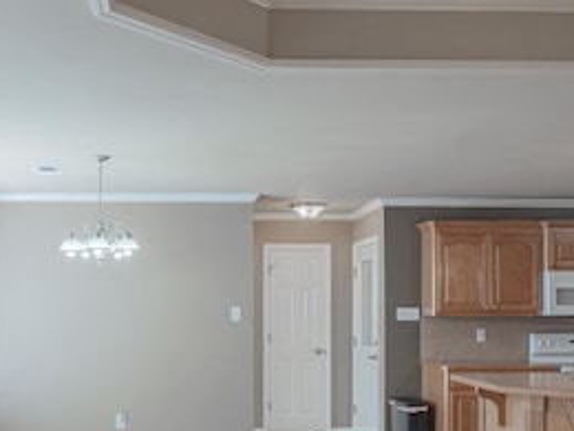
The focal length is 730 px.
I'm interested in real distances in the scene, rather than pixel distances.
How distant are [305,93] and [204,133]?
918 millimetres

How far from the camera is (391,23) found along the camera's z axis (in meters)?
3.25

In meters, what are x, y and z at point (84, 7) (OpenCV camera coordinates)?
(-0.68, -0.69, 2.47)

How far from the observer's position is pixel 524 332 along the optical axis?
7.04m

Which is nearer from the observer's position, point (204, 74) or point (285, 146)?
point (204, 74)

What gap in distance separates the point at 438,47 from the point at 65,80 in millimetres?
1608

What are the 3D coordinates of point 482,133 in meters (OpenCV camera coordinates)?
(1.09, -0.45, 4.41)

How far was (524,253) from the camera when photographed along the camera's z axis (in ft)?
22.4

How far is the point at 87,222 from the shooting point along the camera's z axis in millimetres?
6469

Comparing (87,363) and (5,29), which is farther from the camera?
(87,363)

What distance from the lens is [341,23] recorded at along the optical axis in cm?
322

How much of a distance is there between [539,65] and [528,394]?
2.36 m

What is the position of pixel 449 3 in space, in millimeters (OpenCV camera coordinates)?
(659, -870, 3267)

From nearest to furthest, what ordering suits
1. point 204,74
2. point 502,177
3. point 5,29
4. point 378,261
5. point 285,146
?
1. point 5,29
2. point 204,74
3. point 285,146
4. point 502,177
5. point 378,261

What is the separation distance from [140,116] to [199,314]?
301 centimetres

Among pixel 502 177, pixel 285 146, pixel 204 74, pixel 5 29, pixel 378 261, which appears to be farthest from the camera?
pixel 378 261

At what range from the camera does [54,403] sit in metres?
6.21

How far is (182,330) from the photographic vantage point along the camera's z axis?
645 cm

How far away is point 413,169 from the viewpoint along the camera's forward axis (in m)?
5.56

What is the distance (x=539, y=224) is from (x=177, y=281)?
329 cm

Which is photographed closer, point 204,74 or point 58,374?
point 204,74

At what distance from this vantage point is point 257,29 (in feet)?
10.2

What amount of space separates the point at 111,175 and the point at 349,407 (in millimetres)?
3945
